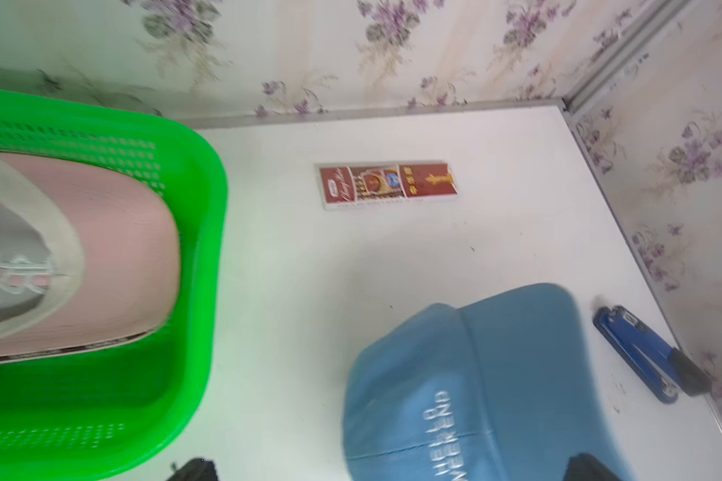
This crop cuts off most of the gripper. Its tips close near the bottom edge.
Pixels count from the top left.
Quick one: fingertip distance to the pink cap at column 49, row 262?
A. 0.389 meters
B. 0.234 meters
A.
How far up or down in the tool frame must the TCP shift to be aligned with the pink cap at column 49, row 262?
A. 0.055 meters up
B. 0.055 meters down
B.
